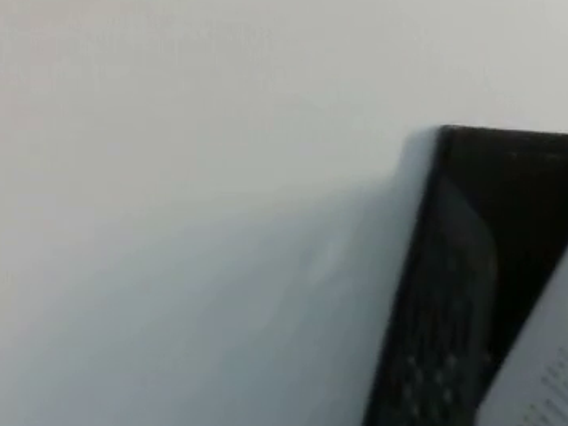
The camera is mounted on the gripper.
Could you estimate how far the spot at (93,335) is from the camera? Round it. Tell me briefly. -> Roughly 20 inches from the viewpoint.
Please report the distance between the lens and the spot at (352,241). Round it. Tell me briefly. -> 20 inches from the camera.
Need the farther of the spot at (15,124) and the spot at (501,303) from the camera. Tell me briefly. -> Farther: the spot at (501,303)
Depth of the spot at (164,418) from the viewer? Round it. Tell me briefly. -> 21 inches, roughly.
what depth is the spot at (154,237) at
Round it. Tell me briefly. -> Roughly 19 inches from the viewpoint.
